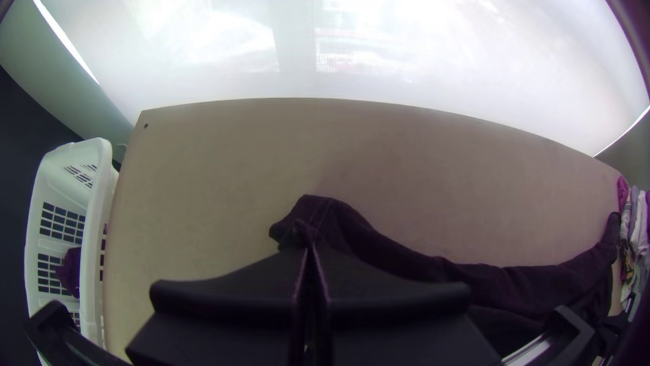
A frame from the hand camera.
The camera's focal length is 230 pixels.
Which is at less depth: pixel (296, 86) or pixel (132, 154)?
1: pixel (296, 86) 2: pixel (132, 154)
2
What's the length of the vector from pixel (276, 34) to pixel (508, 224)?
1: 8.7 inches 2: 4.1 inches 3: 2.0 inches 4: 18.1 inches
4
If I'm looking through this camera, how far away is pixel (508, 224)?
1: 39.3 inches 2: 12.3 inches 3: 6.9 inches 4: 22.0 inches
3
